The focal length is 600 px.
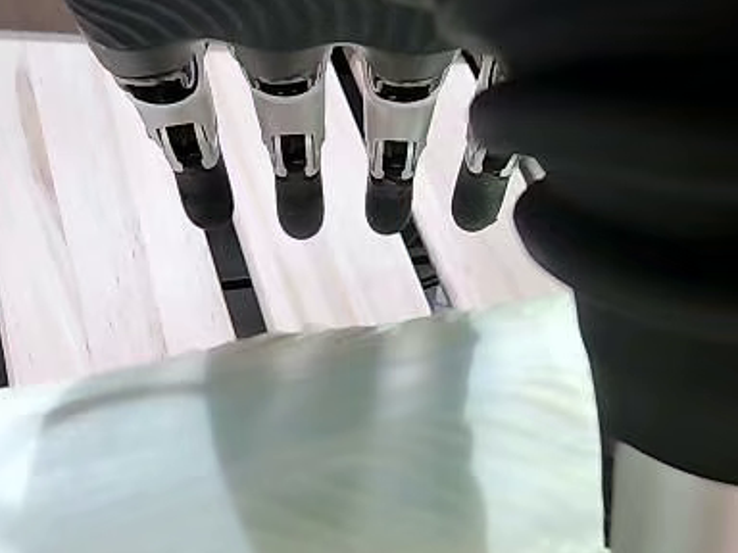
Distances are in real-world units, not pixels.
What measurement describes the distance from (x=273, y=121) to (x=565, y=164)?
0.105 m

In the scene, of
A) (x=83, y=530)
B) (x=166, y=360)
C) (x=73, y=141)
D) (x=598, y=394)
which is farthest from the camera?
(x=73, y=141)

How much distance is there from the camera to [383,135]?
0.153 m

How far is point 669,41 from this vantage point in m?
0.049

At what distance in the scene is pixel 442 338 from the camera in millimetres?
178

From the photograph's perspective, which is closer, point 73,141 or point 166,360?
point 166,360

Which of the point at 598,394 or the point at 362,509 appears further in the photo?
the point at 362,509

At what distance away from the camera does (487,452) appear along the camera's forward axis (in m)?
0.161

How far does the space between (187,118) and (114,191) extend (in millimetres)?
78

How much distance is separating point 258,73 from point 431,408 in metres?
0.094

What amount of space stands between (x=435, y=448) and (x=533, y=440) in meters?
0.029

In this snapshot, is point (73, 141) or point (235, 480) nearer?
point (235, 480)

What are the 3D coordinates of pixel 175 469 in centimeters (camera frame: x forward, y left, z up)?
(14.2, 4.8, -4.8)

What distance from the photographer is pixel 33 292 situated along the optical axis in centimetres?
17.4

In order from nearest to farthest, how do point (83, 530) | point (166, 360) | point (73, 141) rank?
point (83, 530)
point (166, 360)
point (73, 141)

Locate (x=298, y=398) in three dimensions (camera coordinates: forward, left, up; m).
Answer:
(0.158, 0.019, -0.033)

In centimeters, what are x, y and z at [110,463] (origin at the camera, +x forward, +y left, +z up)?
(14.1, 6.4, -4.6)

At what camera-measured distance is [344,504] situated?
0.143m

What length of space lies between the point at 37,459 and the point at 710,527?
5.54 inches

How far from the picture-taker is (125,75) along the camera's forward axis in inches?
4.53

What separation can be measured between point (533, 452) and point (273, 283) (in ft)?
0.325

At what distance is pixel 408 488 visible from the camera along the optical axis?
149 millimetres

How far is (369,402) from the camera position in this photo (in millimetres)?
162
